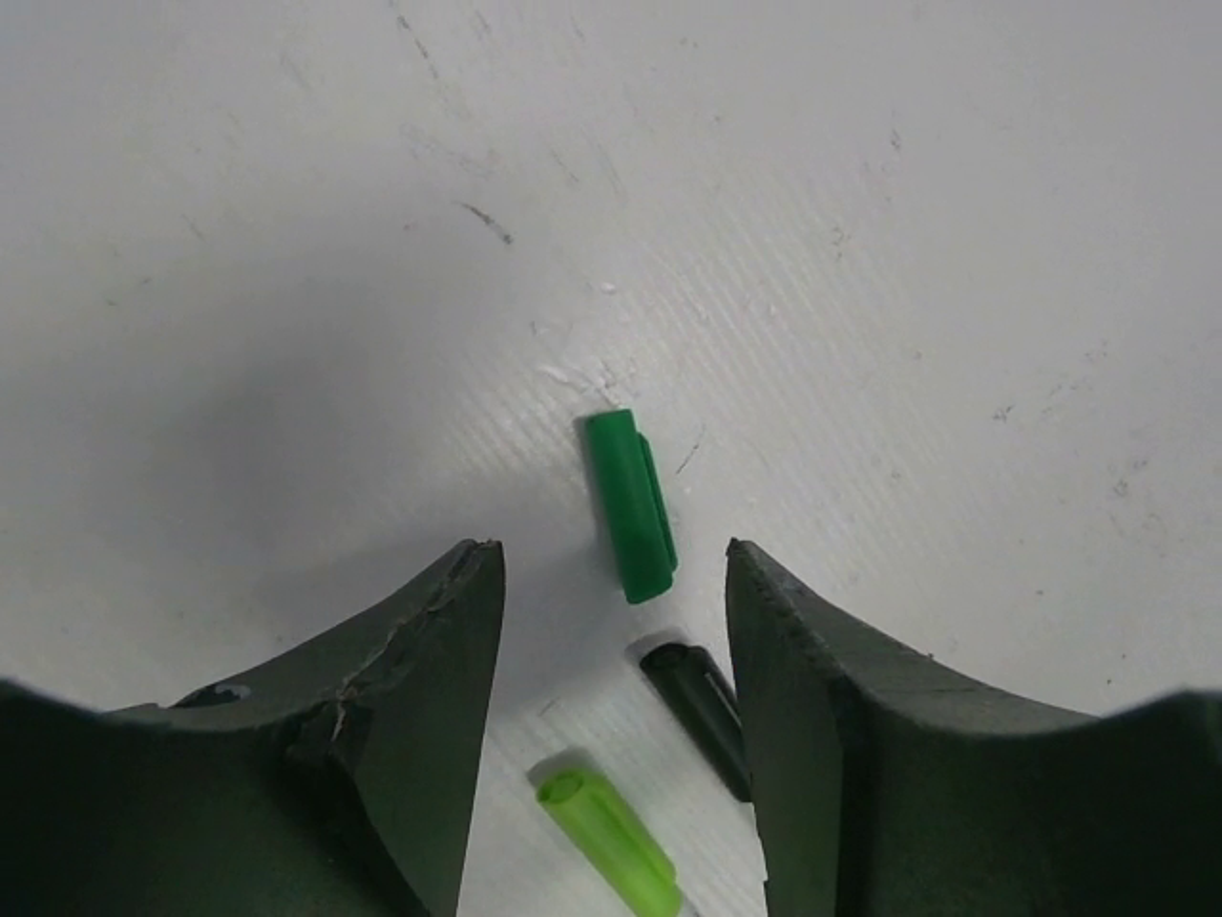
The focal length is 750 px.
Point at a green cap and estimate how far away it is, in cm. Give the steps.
Position in the image: (579, 797)
Endpoints: (592, 863), (641, 823)
Apparent size = √((641 − 592)² + (863 − 823)²) = 63 px
Real size ≈ 1.3 cm
Depth = focal length × real size ÷ apparent size = 750 × 1.3 ÷ 63 = 15.5 cm
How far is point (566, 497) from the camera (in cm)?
16.3
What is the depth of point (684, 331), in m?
0.169
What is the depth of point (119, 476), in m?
0.141
